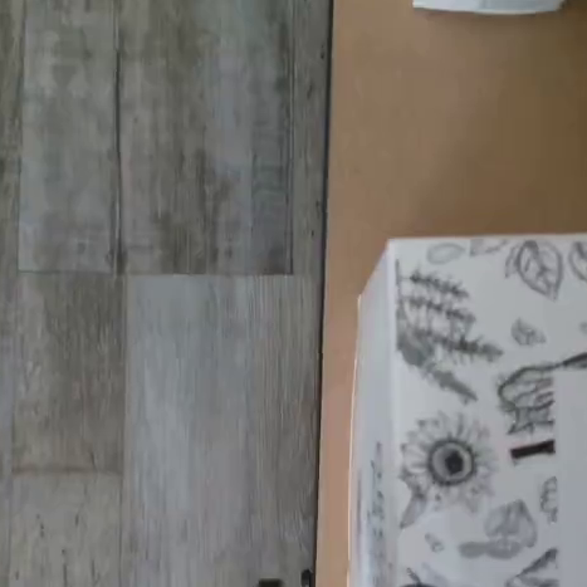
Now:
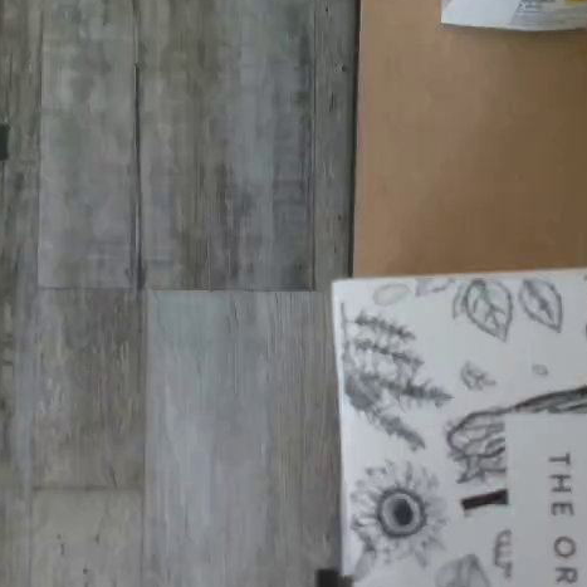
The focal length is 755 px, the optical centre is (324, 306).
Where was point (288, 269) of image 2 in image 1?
[266, 254]
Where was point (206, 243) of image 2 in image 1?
[186, 228]
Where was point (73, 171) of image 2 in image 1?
[54, 156]
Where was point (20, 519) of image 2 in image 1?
[0, 500]
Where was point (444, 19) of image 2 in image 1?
[416, 3]
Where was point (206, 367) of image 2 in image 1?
[185, 351]
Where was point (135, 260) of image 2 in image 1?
[115, 246]
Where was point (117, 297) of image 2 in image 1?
[97, 281]
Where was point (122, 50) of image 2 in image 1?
[103, 37]
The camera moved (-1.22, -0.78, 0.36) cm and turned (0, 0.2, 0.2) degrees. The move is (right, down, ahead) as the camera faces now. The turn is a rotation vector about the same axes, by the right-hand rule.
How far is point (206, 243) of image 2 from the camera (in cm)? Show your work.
Match in image 1: (186, 228)
Lens distortion: small
Without the rotation = (186, 228) rotated by (0, -0.2, -0.2) degrees = (183, 228)
Parallax in x = 183 − 206 = -23 px
Pixels from centre = 183 − 324 = -141 px
Depth = (focal length × move right − pixels from centre × move ahead) ÷ parallax = (755 × (-1.22) − (-141) × 0.36) ÷ (-23) = (-921.1 − (-50.76)) ÷ (-23) = -870.34 ÷ (-23) = 37.8 cm
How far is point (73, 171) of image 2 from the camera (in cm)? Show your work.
Match in image 1: (54, 156)
Lens distortion: small
Without the rotation = (54, 156) rotated by (0, -0.2, -0.2) degrees = (51, 157)
Parallax in x = 51 − 73 = -22 px
Pixels from centre = 51 − 324 = -273 px
Depth = (focal length × move right − pixels from centre × move ahead) ÷ parallax = (755 × (-1.22) − (-273) × 0.36) ÷ (-22) = (-921.1 − (-98.28)) ÷ (-22) = -822.82 ÷ (-22) = 37.4 cm
